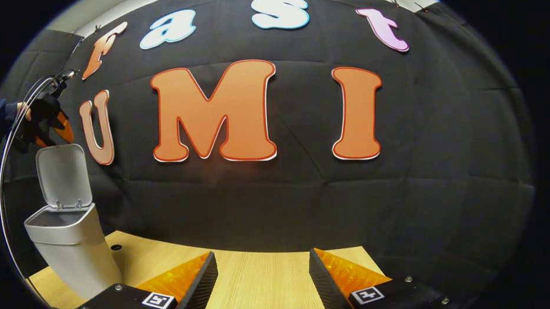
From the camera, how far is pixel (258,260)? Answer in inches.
Somewhere near 20.8 inches.

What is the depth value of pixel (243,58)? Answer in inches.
Depth: 17.9 inches.

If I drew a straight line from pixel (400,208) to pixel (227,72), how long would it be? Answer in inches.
Best guess: 29.1 inches.

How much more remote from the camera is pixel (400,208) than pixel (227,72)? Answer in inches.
Depth difference is 3.2 inches.

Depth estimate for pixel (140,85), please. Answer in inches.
Close to 17.9 inches.

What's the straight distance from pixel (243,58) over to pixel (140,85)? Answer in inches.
Approximately 13.6 inches.

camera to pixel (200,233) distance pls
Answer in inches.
Its depth is about 21.7 inches.

